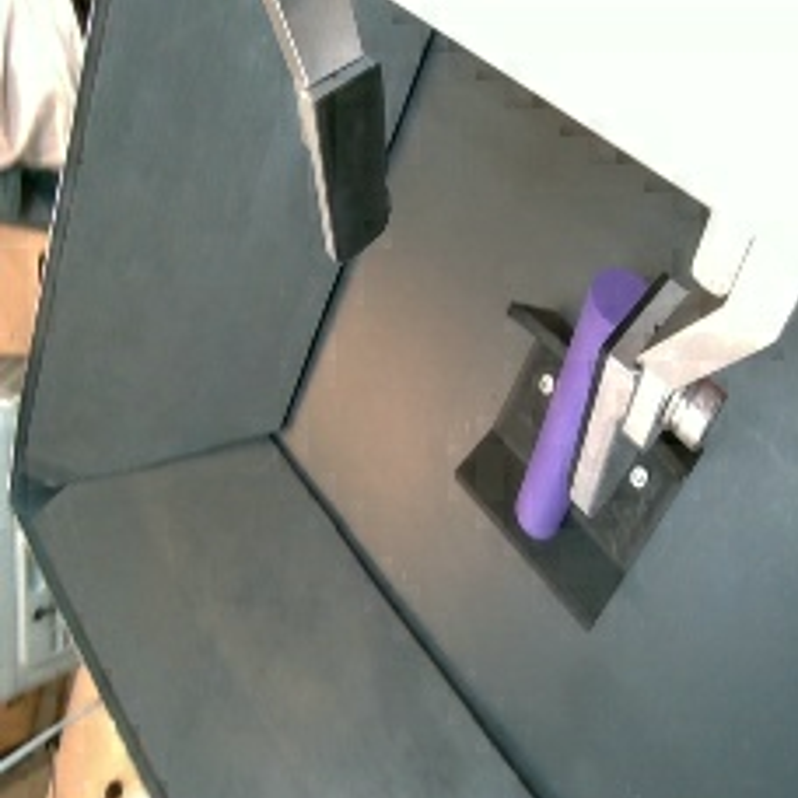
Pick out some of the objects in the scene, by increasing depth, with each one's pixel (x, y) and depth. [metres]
1. purple cylinder: [544, 495]; 0.335 m
2. black plastic holder: [586, 561]; 0.363 m

